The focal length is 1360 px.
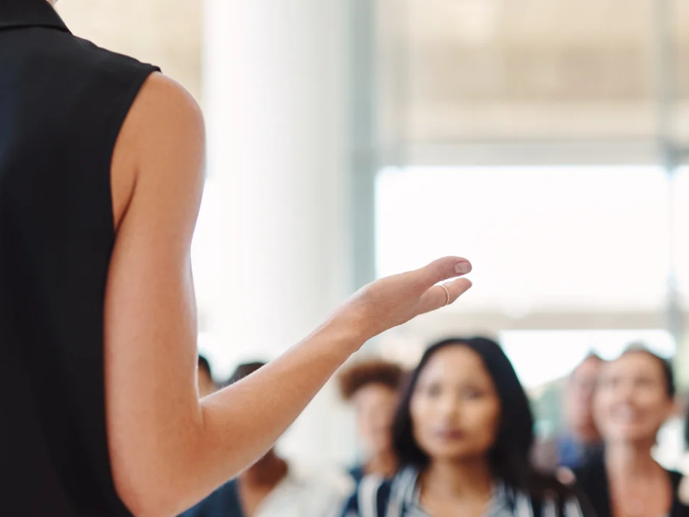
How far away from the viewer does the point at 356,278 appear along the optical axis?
21.7 ft

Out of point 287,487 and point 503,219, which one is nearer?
point 287,487

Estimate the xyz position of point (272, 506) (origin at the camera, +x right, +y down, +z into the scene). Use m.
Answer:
(-0.23, 0.80, 4.43)

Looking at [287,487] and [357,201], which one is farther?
[357,201]

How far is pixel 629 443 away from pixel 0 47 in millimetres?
3664

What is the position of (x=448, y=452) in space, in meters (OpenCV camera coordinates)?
(0.24, 0.46, 3.24)

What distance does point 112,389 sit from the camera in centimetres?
88

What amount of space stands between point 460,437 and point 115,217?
2.44 metres

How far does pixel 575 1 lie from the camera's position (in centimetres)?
686

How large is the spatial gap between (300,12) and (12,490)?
18.4ft

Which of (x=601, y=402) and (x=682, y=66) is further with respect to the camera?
(x=682, y=66)

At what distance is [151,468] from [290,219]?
538 centimetres

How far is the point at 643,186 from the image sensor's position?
668cm

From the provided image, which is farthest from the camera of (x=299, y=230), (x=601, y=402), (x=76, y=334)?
(x=299, y=230)

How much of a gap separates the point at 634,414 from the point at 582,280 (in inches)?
90.2

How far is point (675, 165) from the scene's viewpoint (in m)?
6.69

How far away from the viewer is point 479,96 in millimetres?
6902

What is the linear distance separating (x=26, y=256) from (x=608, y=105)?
6144 millimetres

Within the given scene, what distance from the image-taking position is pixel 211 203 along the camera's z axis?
21.6 feet

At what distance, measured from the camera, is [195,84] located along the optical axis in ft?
23.6

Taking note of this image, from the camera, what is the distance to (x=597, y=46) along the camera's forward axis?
22.4 ft

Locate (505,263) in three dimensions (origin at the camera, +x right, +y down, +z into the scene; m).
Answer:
(0.78, 0.03, 6.62)

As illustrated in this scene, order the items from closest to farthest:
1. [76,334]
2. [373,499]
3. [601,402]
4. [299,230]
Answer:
[76,334]
[373,499]
[601,402]
[299,230]
